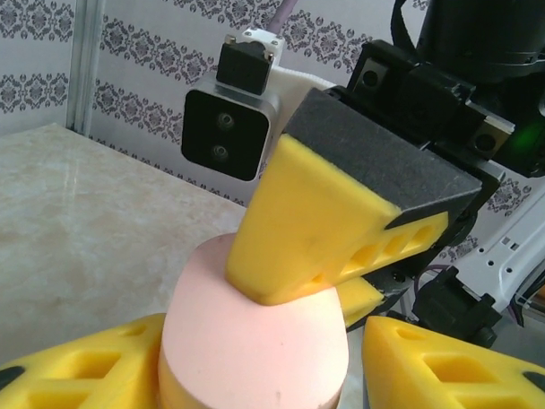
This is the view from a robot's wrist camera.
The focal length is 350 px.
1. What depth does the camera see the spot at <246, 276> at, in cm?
Estimated at 8.2 cm.
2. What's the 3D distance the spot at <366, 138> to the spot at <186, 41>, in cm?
~70.7 cm
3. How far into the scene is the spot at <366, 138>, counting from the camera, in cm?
Around 9.2 cm.
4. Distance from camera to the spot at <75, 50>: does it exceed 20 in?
yes
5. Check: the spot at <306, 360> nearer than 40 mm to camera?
no
